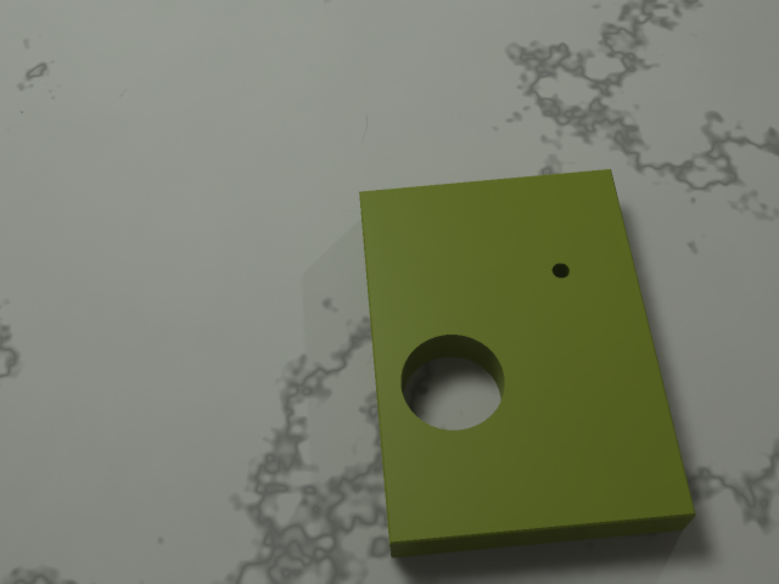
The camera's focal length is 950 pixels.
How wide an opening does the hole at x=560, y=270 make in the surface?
~0.005 m

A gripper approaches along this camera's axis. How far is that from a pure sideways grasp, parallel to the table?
~61 degrees

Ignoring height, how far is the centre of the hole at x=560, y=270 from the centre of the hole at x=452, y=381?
~0.048 m

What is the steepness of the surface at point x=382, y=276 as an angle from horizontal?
~0 degrees

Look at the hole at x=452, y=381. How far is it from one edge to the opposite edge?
~0.029 m

